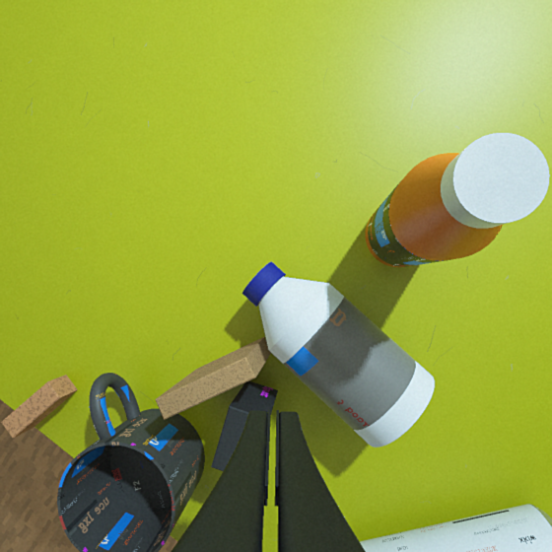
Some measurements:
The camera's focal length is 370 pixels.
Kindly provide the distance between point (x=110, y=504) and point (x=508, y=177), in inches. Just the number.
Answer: 12.5
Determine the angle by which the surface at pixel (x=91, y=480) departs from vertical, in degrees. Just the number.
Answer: 1
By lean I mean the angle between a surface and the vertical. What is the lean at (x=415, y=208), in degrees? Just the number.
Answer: 21
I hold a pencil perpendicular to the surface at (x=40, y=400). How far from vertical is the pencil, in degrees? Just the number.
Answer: 0
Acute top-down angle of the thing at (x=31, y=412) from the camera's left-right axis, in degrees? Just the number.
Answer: 40
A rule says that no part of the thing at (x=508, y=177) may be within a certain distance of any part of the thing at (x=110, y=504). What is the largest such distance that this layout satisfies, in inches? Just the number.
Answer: 7.5
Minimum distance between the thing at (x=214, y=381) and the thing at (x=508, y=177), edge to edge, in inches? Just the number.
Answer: 4.0
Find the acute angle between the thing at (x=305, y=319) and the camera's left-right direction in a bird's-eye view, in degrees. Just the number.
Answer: 42
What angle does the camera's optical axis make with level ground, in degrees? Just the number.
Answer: 84
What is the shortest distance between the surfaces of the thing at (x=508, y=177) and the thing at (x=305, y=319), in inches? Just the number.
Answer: 1.5
